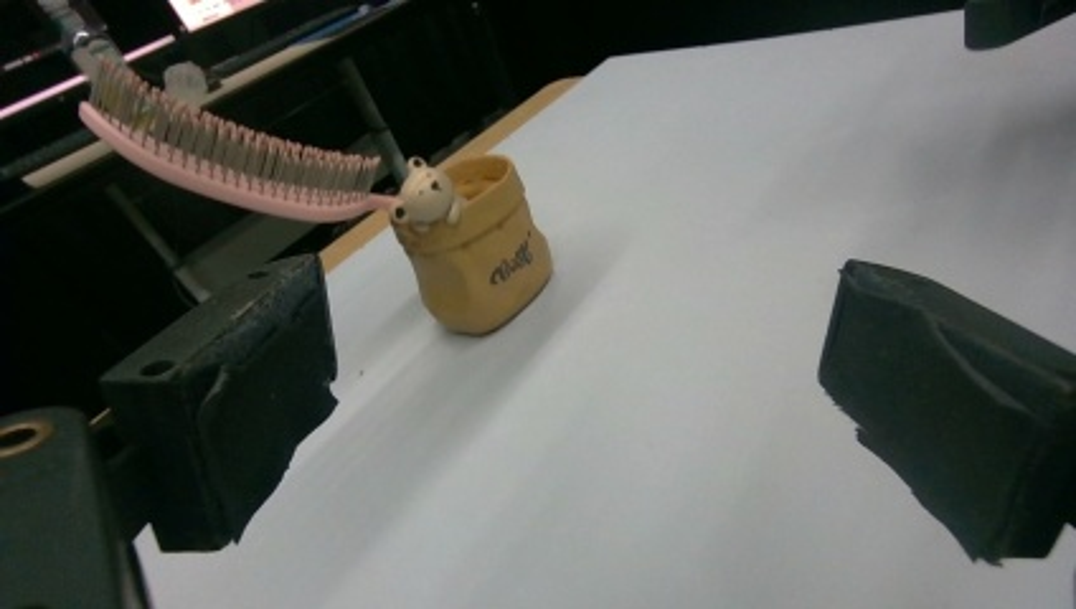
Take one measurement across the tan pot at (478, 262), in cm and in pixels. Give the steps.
Physical size ≈ 7.2 cm
Edges: (411, 261), (528, 213)
Size in the image = √((528 − 411)² + (261 − 213)²) = 126 px
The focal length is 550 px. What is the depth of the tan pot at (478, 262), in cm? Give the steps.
Distance = focal length × physical size ÷ size in the image = 550 × 7.2 ÷ 126 = 31.4 cm
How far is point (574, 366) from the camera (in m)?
0.28
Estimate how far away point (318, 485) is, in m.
0.28
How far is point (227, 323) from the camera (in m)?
0.07
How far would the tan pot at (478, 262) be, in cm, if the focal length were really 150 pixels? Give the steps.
Distance = focal length × physical size ÷ size in the image = 150 × 7.2 ÷ 126 = 8.6 cm
